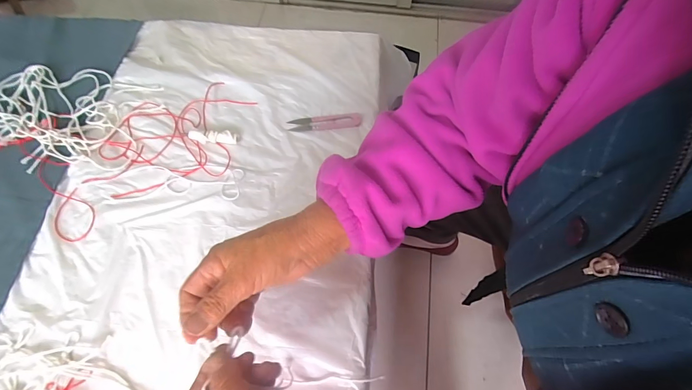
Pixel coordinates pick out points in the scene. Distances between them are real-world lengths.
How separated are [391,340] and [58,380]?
1.960 ft

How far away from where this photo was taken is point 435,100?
0.318m

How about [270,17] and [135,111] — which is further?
[270,17]

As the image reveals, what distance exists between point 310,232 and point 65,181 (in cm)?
37.3

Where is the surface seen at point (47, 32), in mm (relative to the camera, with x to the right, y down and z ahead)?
(-491, -267, 563)

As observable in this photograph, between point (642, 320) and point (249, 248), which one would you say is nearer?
point (642, 320)

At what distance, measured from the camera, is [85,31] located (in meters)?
0.563

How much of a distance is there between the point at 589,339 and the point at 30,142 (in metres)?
0.639

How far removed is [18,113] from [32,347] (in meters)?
0.338

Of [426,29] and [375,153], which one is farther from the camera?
[426,29]

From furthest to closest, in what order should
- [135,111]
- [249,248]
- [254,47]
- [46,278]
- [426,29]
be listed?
1. [426,29]
2. [254,47]
3. [135,111]
4. [46,278]
5. [249,248]

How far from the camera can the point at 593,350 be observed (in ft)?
0.546

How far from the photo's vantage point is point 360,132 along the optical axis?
0.486 meters

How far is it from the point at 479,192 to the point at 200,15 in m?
1.353

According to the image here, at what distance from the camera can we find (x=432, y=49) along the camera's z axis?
1.165 m

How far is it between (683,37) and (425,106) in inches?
7.42

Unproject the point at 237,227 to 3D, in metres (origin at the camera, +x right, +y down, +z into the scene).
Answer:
(-0.134, 0.041, 0.425)

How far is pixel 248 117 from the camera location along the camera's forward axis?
0.495m

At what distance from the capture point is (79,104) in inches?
19.44

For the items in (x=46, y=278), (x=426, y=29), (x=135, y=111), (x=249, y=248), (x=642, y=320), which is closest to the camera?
(x=642, y=320)

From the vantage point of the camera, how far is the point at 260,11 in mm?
1266

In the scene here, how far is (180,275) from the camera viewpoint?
404 mm

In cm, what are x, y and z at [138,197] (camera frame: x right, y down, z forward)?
(-27.0, 0.4, 44.6)
